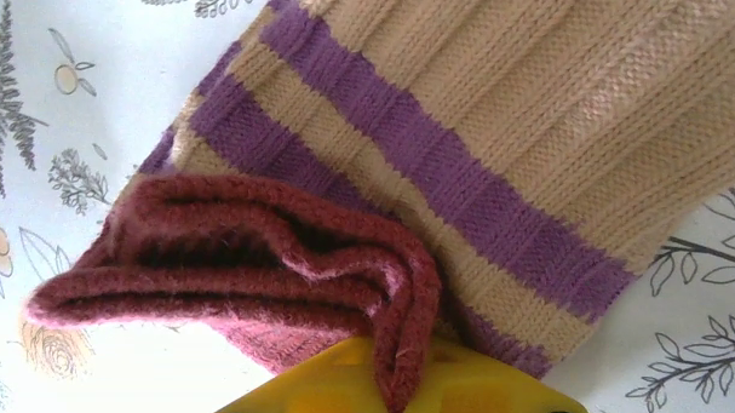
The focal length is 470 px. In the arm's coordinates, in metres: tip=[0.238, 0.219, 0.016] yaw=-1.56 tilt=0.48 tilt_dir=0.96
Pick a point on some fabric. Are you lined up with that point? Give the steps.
Fabric: at (524, 75)
Going straight down, the gripper lands at: (408, 341)
Offset right in the picture ≈ 0.024 m
Offset up in the picture ≈ 0.054 m
Picture right, in the arm's axes = (cos(yaw), sin(yaw)) = (cos(-1.56), sin(-1.56)) = (0.011, -1.000)
Picture up, in the arm's axes = (-sin(yaw), cos(yaw)) = (1.000, 0.011)
Move = offset right × picture right + offset up × picture up = 0.024 × (0.011, -1.000) + 0.054 × (1.000, 0.011) = (0.054, -0.023) m
New position = tip + move = (0.238, 0.219) + (0.054, -0.023) = (0.292, 0.196) m
Length of the move = √(0.054² + (-0.023)²) = 0.059 m
Lined up (within 0.02 m)? 0.059 ≥ 0.02, so no
